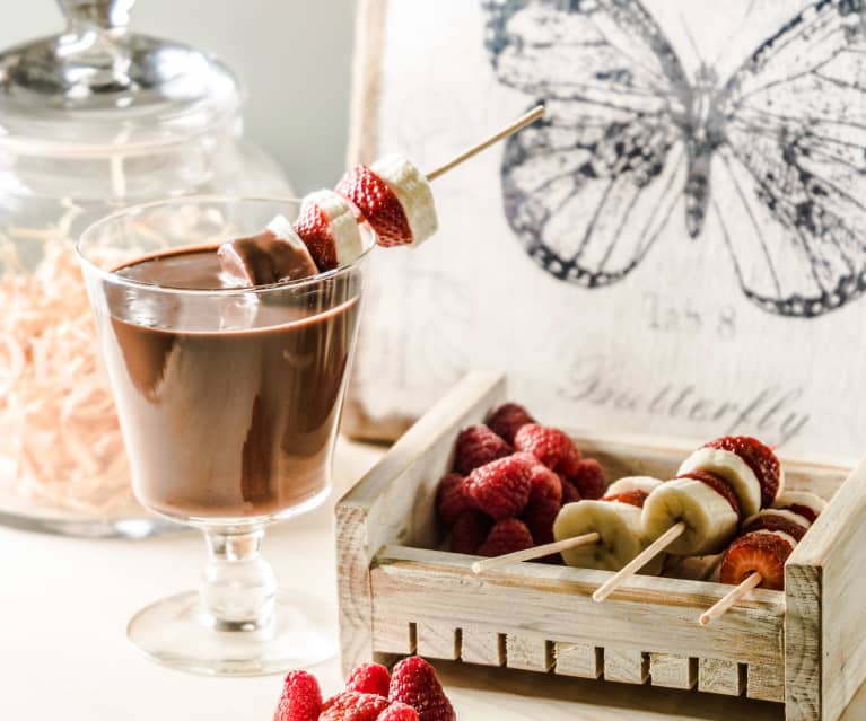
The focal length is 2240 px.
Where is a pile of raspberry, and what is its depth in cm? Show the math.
Location: (510, 484)
Endpoints: (443, 532), (574, 443)
Span in pixels = sqrt((574 - 443)^2 + (532 - 443)^2) = 158 px
Physical span: about 5.4 cm
Depth = focal length * physical span / span in pixels = 2240 * 5.4 / 158 = 76.6 cm
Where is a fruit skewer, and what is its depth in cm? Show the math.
Location: (592, 530)
Endpoints: (474, 571), (659, 483)
Span in pixels = sqrt((659 - 474)^2 + (571 - 483)^2) = 205 px
Physical span: about 6.7 cm
Depth = focal length * physical span / span in pixels = 2240 * 6.7 / 205 = 73.2 cm
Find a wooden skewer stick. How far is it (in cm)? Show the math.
Location: (535, 552)
Endpoints: (472, 568), (600, 536)
Span in pixels = sqrt((600 - 472)^2 + (568 - 536)^2) = 132 px
Physical span: about 4.1 cm
Depth = focal length * physical span / span in pixels = 2240 * 4.1 / 132 = 69.6 cm
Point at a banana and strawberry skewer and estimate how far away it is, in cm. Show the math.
Location: (341, 219)
Endpoints: (228, 275), (542, 113)
Span in pixels = sqrt((542 - 228)^2 + (275 - 113)^2) = 353 px
Physical span: about 11.6 cm
Depth = focal length * physical span / span in pixels = 2240 * 11.6 / 353 = 73.6 cm
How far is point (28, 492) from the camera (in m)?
0.870
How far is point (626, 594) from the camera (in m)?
0.695
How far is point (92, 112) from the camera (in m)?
0.849
